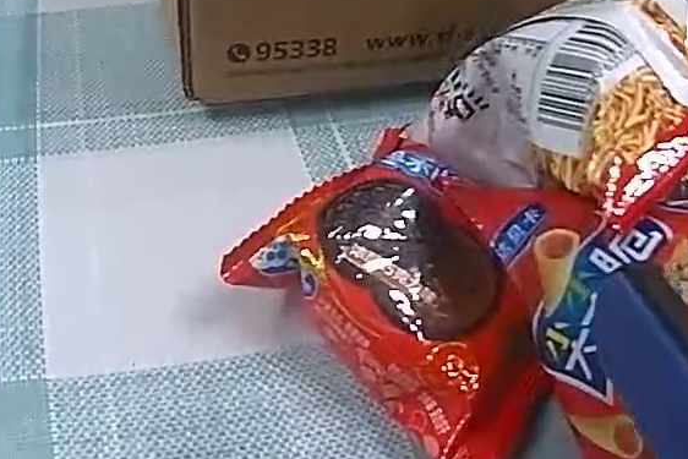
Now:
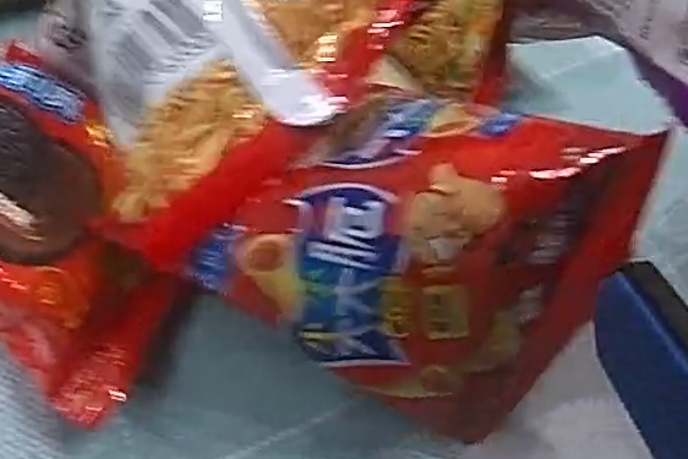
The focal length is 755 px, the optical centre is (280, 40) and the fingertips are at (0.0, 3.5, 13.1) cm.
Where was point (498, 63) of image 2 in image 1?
out of view
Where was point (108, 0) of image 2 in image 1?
[499, 96]
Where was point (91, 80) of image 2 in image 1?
[479, 171]
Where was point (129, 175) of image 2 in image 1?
[525, 261]
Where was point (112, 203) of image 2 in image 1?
[511, 287]
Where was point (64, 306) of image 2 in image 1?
[465, 379]
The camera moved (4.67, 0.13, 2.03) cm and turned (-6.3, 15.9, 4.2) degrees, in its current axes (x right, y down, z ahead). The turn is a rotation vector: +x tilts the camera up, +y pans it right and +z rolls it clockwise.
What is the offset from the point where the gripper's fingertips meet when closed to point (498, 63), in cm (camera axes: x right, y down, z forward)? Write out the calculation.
Same point in image 1: out of view, so can't triangulate
Estimated depth ≈ 21.1 cm
Right of the camera ≈ 6.3 cm
Down from the camera ≈ 0.7 cm
Offset = (right, down, depth) − fingertips = (6.3, 0.7, 21.1) − (0.0, 3.5, 13.1) = (6.3, -2.8, 8.0) cm
Between the fingers? no
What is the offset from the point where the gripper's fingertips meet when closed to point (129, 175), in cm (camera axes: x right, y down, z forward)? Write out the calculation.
Same point in image 1: (525, 261)
Lens distortion: too large to triangulate
Estimated depth ≈ 14.6 cm
Right of the camera = (x − centre x) × depth / focal length = (129 − 280) × 14.6 / 755 = -2.9 cm
Down from the camera = (y − centre y) × depth / focal length = (175 − 40) × 14.6 / 755 = 2.6 cm
Offset = (right, down, depth) − fingertips = (-2.9, 2.6, 14.6) − (0.0, 3.5, 13.1) = (-2.9, -0.9, 1.5) cm
Between the fingers? no
